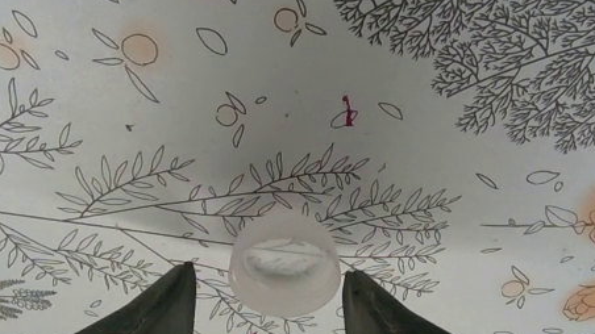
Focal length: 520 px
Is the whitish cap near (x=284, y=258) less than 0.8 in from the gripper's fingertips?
yes
